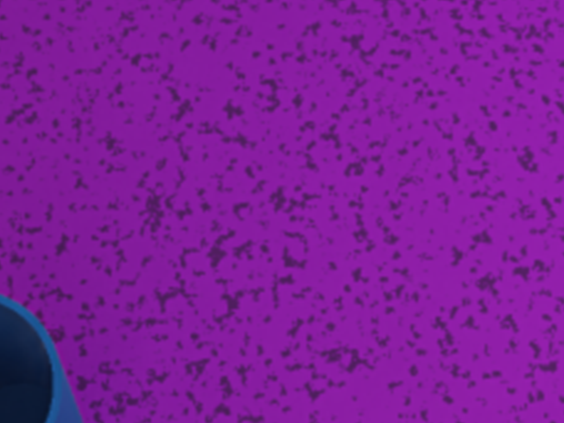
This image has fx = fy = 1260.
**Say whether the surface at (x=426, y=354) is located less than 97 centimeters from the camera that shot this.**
Yes.

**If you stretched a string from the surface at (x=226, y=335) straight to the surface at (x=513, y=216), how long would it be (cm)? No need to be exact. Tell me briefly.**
About 14 centimeters.

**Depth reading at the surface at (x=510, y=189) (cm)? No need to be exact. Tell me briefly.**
Roughly 56 centimeters.

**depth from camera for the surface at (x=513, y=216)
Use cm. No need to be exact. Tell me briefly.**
Close to 56 centimeters.

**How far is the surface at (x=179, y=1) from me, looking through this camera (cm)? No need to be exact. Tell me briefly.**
About 61 centimeters from the camera.

